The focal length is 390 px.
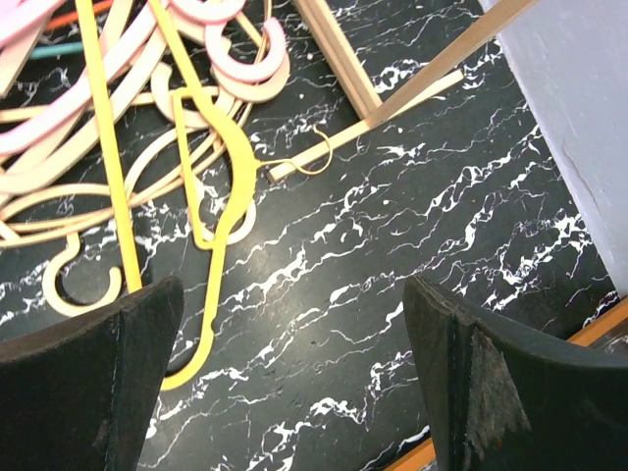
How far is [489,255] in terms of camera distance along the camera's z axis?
0.495m

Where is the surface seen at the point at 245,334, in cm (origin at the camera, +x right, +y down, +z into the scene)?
(-7.3, 10.1, 40.9)

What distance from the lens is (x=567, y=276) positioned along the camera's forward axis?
527mm

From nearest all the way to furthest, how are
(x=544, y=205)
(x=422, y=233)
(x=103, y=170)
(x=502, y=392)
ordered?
(x=502, y=392)
(x=103, y=170)
(x=422, y=233)
(x=544, y=205)

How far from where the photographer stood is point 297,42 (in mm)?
438

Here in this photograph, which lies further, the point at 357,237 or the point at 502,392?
the point at 357,237

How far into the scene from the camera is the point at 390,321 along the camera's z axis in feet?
1.488

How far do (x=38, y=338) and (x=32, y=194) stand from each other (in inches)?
13.40

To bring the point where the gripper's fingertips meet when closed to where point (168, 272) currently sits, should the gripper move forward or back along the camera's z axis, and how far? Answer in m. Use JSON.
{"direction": "forward", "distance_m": 0.242}

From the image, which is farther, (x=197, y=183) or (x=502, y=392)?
(x=197, y=183)

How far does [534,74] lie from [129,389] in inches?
23.09

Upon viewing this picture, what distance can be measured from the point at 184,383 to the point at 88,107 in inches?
11.03

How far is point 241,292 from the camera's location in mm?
410

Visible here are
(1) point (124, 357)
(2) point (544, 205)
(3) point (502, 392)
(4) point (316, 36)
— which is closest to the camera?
(3) point (502, 392)

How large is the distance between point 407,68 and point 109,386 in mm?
484

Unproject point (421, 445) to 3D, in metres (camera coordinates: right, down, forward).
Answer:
(0.123, 0.239, 0.442)

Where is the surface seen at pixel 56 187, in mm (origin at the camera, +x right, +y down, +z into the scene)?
(-242, -48, 358)

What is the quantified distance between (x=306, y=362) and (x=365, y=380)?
7.4 cm

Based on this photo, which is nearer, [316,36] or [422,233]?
[316,36]

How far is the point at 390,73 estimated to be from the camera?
0.468 m

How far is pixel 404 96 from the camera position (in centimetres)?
35.7

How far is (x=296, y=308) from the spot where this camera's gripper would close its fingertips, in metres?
0.282

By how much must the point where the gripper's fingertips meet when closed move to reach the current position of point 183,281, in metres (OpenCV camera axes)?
(-0.126, 0.026, 0.245)

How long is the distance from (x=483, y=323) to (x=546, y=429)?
1.23 inches

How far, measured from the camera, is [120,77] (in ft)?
1.221

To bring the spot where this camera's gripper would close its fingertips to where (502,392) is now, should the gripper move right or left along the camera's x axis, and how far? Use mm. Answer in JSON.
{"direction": "right", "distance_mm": 45}

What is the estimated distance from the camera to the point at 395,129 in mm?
467
